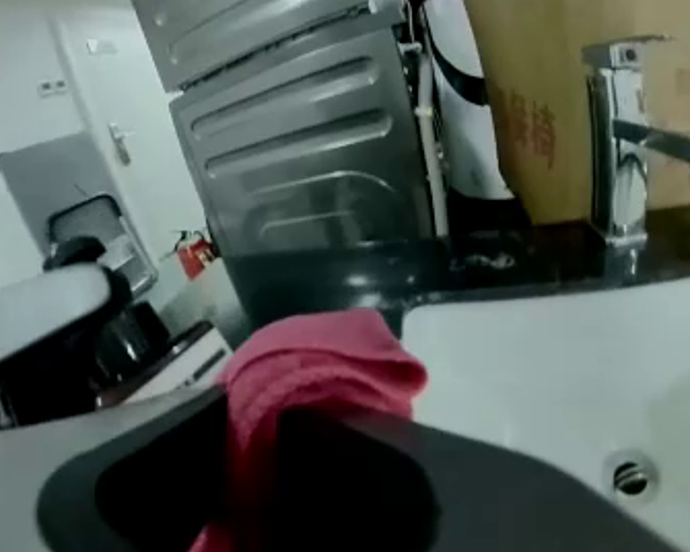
distance from camera to pixel x=66, y=332: 3.8 inches.
depth reading for pixel x=231, y=270: 15.9 inches.
foreground pick, the cloth at x=307, y=377 vs pixel x=99, y=207: The cloth at x=307, y=377.
pixel x=73, y=186 camera depth: 49.6 inches.
pixel x=52, y=180 distance from viewpoint: 44.8 inches.
